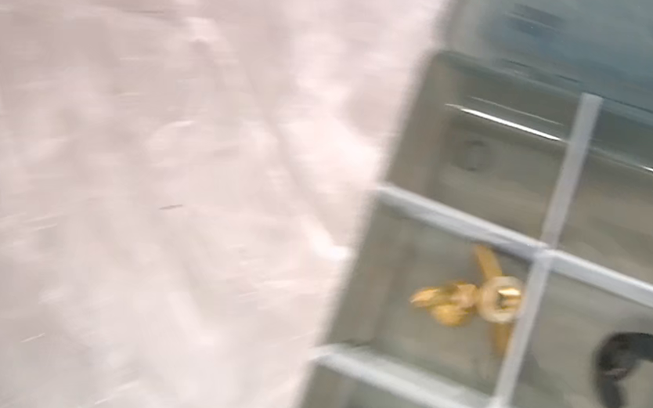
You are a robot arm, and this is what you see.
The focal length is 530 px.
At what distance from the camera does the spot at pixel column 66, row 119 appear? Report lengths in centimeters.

It's about 35.3 centimeters away.

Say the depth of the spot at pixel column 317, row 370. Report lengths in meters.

0.224 meters or so.

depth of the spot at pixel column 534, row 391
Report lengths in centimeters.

The depth is 22.8 centimeters.

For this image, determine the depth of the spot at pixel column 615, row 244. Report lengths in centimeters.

The camera is 22.7 centimeters from the spot at pixel column 615, row 244.

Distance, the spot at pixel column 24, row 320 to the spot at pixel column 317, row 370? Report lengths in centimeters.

Around 18.3 centimeters, point to point.

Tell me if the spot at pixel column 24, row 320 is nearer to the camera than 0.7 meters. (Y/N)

Y

